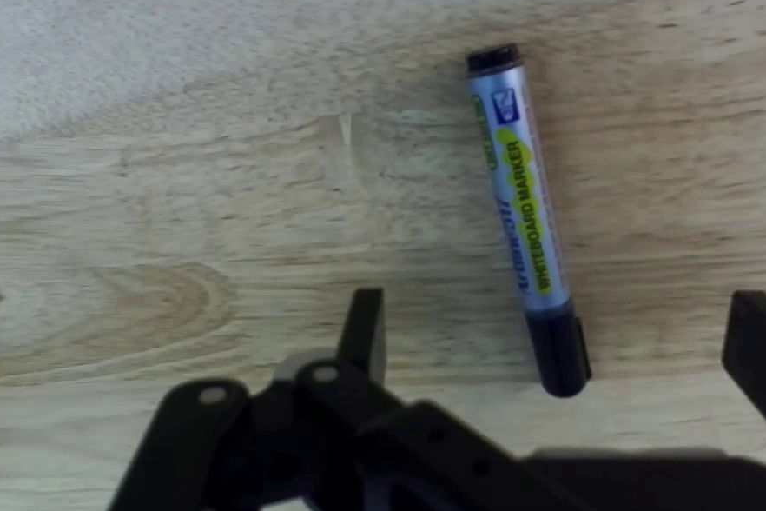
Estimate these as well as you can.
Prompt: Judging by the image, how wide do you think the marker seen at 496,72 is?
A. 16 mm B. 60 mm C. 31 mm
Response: A

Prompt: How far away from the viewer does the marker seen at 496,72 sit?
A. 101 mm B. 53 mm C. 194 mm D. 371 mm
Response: C

